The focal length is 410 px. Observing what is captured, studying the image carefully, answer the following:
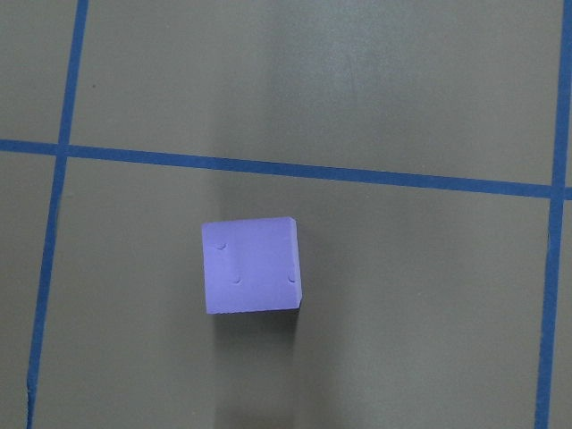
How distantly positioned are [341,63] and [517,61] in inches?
5.45

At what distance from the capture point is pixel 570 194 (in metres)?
0.316

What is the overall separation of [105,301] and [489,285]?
1.009 ft

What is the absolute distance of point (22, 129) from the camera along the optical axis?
0.357 m

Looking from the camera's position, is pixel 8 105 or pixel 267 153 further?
pixel 8 105

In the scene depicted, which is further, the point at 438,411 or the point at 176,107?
the point at 176,107

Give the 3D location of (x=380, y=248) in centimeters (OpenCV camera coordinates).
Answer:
(7.4, 2.8, 32.5)

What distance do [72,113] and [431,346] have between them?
0.352 meters

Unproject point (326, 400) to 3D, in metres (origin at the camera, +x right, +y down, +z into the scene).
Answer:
(0.032, 0.146, 0.321)

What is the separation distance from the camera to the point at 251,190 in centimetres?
33.6

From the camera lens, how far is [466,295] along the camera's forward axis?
1.042 ft

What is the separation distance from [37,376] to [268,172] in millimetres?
256

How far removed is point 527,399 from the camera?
31.0 centimetres

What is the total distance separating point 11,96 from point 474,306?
424 mm

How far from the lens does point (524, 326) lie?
0.313 m

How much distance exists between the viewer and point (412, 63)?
0.332m

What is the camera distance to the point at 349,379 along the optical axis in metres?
0.321

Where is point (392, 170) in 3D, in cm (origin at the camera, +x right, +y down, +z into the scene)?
(8.5, -3.4, 32.8)

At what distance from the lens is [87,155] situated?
1.150 feet

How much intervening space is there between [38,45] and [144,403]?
0.320 m
